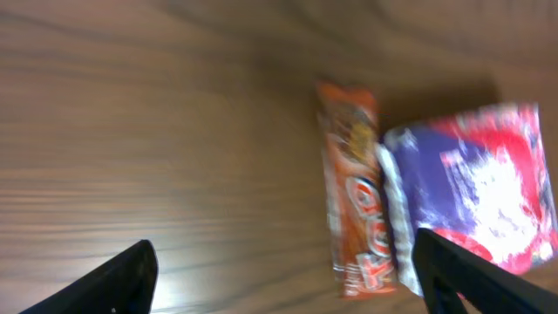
### By how much should the gripper move forward to bring its tips level with the orange-red snack bar seen at (356, 188), in centimetres?
12.3 cm

### Please say whether the orange-red snack bar seen at (356, 188) lies to the right of the robot's hand.
yes

